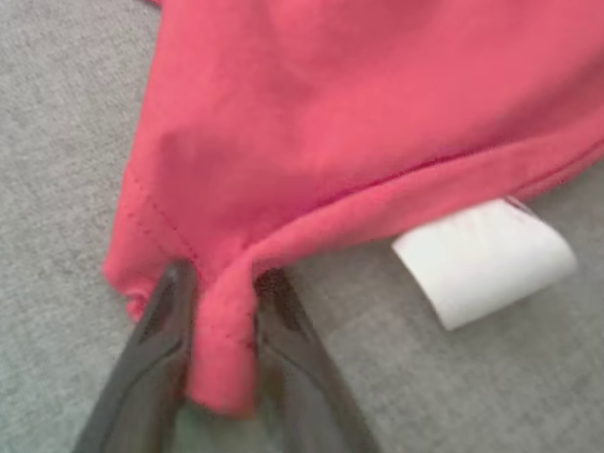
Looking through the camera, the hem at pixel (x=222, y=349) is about 3.3in away.
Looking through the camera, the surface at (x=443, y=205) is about 4.1in away.
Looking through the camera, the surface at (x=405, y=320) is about 4.0in away.
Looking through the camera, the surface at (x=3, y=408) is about 3.1in away.
